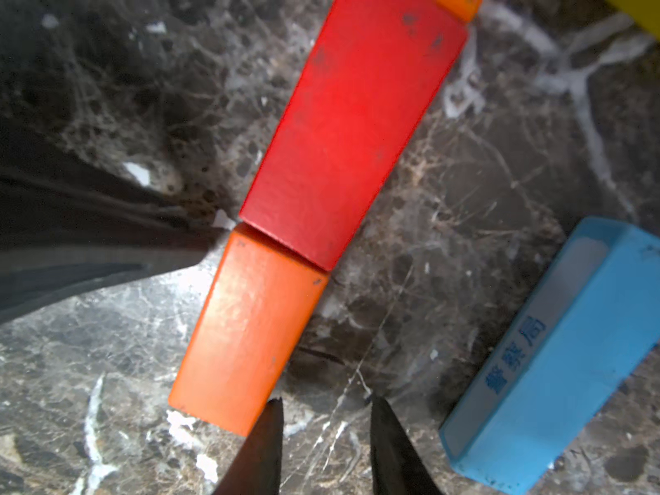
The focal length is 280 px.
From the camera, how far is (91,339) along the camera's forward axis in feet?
0.324

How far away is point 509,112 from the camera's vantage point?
0.259ft

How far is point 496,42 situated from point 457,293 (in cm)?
6.6

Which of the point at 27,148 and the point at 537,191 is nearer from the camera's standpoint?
the point at 27,148

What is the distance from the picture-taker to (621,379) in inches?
3.27

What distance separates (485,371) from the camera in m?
0.096

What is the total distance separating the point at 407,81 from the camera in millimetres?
65

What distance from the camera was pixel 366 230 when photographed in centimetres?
8.8

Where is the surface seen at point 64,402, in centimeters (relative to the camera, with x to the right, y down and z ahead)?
(-10.6, 5.8, 10.6)

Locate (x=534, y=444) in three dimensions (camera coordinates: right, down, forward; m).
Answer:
(0.066, 0.059, 0.090)

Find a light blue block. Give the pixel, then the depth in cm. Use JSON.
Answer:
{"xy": [572, 355], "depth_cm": 8.1}

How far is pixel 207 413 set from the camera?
88 mm

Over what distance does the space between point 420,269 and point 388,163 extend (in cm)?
3.7

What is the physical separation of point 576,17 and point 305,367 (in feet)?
0.400

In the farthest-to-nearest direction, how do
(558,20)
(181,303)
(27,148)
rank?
(181,303)
(558,20)
(27,148)

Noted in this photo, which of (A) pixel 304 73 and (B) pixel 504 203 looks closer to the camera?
(A) pixel 304 73

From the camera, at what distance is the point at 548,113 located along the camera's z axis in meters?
0.079

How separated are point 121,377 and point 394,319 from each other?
0.344 feet
